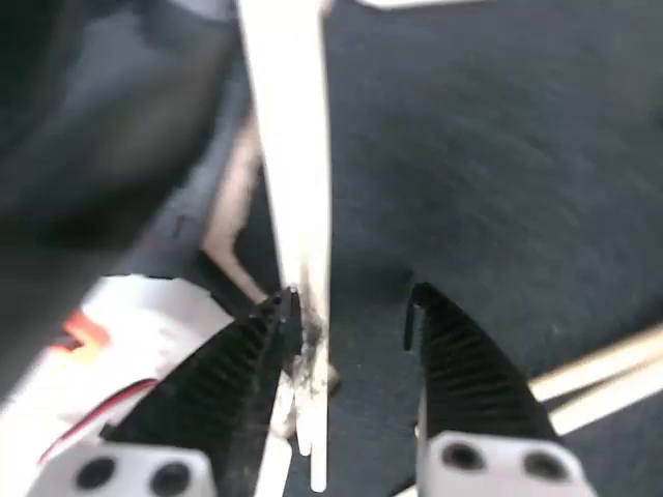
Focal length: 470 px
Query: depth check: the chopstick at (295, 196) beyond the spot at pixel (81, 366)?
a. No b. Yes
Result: a
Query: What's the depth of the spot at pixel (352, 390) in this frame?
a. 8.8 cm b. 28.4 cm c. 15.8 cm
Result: c
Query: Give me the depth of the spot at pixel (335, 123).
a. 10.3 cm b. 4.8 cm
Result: a
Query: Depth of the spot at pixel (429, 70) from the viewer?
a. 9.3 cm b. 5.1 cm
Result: a
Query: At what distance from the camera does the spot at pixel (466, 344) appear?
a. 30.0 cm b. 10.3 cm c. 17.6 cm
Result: b
